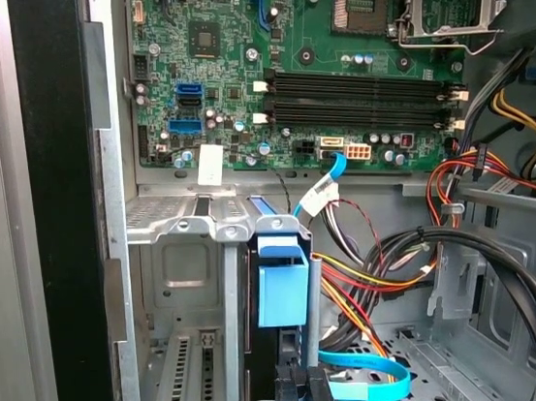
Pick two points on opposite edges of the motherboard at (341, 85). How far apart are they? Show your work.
Physical span ≈ 23.4 cm
Edge pixels: (134, 85), (460, 85)
Apparent span = 460 − 134 = 326 px
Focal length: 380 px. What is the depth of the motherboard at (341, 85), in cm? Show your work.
Distance = focal length × physical span / apparent span = 380 × 23.4 / 326 = 27.3 cm
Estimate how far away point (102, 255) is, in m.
0.131
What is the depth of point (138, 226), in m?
0.162
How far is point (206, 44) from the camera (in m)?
0.260
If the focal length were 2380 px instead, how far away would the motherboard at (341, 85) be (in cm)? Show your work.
Distance = focal length × physical span / apparent span = 2380 × 23.4 / 326 = 170.8 cm
